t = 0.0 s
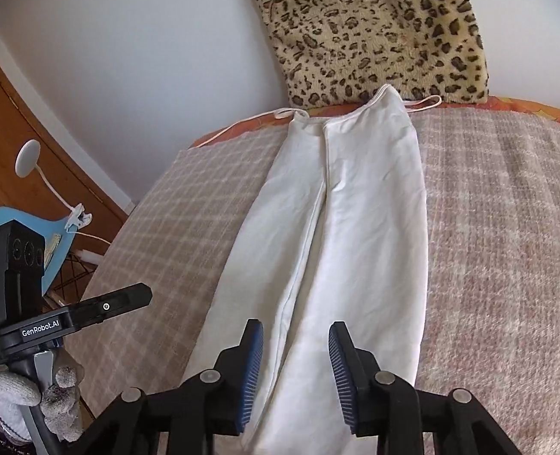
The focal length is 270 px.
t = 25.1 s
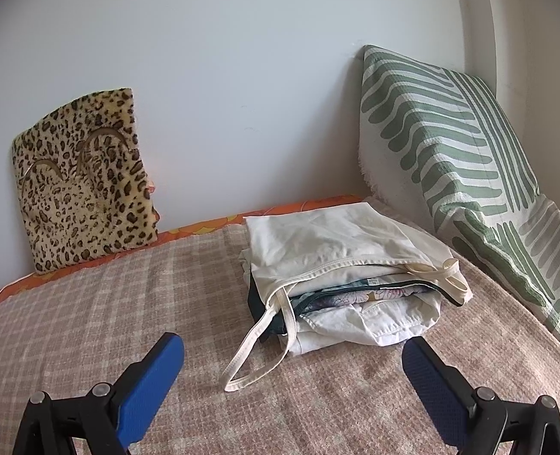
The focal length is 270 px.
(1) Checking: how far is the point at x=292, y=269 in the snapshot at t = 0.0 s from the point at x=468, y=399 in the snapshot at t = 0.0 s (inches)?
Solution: 7.2 inches
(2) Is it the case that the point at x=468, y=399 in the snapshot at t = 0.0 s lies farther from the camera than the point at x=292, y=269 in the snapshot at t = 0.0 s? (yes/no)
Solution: no
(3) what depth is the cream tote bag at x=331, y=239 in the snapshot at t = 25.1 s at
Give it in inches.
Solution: 12.9 inches
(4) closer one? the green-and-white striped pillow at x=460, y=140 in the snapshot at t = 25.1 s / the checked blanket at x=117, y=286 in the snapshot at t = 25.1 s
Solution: the checked blanket
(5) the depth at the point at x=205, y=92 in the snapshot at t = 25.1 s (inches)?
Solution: 20.9 inches
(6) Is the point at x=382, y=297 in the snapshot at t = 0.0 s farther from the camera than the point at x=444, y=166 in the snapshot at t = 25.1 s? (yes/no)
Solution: no
